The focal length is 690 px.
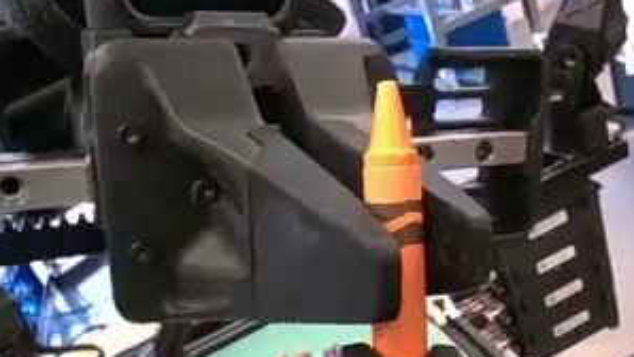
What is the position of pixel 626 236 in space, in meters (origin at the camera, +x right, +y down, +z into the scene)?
(0.950, 0.179, 2.069)

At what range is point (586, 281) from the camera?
2.345 feet

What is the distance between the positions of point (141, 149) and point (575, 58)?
56.1 cm

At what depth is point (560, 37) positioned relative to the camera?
63.3 centimetres

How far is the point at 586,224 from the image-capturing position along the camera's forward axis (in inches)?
27.35

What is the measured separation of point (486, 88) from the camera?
22.9 cm

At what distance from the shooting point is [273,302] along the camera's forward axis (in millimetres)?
128

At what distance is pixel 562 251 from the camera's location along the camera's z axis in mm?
694

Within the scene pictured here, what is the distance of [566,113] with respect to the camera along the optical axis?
0.662m

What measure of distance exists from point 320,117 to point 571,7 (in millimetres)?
553

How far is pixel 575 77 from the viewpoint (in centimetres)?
63.7

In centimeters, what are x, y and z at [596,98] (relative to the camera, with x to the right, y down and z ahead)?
(27.3, -7.7, 67.4)

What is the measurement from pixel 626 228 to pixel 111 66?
2.227m

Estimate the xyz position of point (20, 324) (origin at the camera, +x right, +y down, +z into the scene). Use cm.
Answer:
(-25.6, 12.6, 59.1)

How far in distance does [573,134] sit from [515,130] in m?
0.484

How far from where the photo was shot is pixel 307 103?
0.156 meters

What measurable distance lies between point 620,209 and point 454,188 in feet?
7.677
